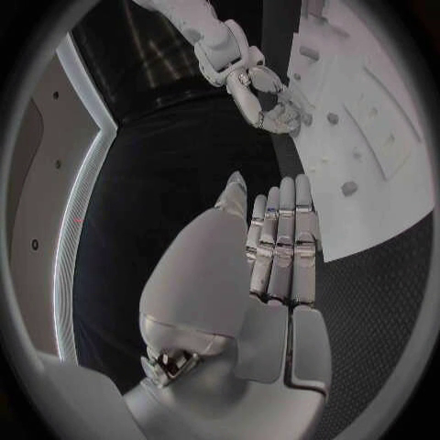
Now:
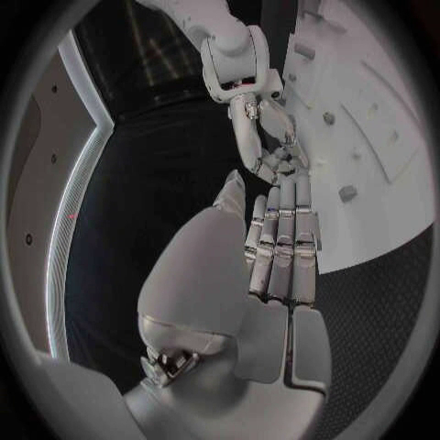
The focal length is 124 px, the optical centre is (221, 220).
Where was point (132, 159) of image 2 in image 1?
[136, 161]
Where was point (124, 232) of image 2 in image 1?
[130, 233]
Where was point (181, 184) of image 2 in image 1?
[186, 184]
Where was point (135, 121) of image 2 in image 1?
[137, 123]
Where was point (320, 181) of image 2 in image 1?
[324, 176]
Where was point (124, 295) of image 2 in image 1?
[132, 295]
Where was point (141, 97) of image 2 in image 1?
[143, 99]
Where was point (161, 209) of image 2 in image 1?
[168, 209]
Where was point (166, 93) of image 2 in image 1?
[168, 95]
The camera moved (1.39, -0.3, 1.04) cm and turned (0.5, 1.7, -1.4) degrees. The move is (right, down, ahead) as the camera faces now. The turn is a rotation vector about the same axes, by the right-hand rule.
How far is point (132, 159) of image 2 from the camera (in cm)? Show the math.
In image 1: (136, 161)
Lens distortion: too large to triangulate
Depth by eye: about 85.7 cm
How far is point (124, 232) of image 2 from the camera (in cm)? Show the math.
In image 1: (130, 233)
Lens distortion: too large to triangulate
Depth by eye: about 66.0 cm
